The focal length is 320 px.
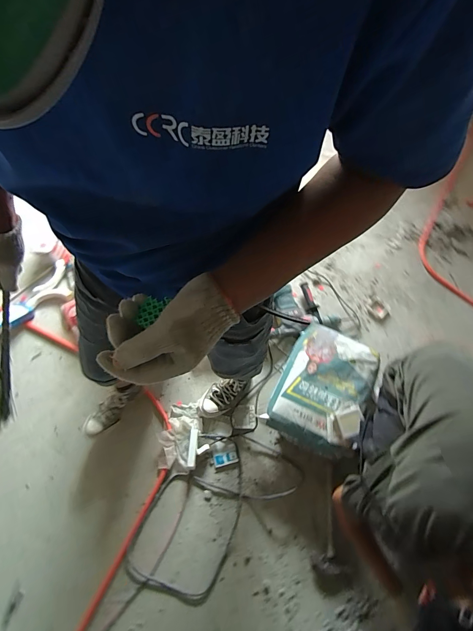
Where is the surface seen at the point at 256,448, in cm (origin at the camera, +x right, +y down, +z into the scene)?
(7.8, 50.6, 122.4)

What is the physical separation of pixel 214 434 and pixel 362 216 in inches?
42.04

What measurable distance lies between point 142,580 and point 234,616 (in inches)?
12.43

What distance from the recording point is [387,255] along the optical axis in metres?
1.700

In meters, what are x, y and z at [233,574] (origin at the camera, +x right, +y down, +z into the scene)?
(-0.010, 0.841, 1.047)

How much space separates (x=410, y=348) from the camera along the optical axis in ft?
4.711

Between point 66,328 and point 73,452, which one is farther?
point 66,328

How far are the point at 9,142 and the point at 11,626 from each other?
1.393m

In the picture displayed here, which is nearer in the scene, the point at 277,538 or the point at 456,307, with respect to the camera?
the point at 277,538

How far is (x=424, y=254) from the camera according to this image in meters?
1.753

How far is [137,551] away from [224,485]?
340mm

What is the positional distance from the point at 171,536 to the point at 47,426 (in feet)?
2.010

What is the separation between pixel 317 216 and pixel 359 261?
1.478 m

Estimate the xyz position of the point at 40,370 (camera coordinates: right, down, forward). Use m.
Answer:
(-0.799, 0.223, 1.317)

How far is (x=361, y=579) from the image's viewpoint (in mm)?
1055

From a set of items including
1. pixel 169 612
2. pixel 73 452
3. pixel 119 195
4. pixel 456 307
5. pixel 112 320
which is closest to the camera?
pixel 119 195

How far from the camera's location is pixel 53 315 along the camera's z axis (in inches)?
55.96

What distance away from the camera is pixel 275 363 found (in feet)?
4.448

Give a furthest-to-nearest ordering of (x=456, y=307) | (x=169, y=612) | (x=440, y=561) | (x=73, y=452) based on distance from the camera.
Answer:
(x=456, y=307) → (x=73, y=452) → (x=169, y=612) → (x=440, y=561)

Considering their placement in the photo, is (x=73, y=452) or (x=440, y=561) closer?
(x=440, y=561)

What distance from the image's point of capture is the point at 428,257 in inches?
69.05

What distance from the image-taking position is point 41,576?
1.031 meters

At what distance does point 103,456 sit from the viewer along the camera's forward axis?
118.9 cm
